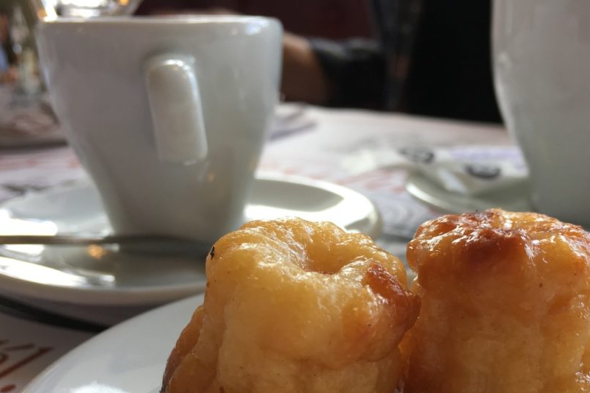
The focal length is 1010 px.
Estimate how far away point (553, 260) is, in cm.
17.6
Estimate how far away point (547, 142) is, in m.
0.273
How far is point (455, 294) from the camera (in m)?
0.179
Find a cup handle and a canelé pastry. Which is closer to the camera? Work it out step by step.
Cup handle: pixel (175, 109), depth ~ 24.1 cm
Canelé pastry: pixel (288, 364), depth ~ 17.0 cm
Depths: 17.0 < 24.1
Closer to the camera: canelé pastry
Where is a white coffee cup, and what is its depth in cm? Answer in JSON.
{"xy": [166, 113], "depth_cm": 24.1}
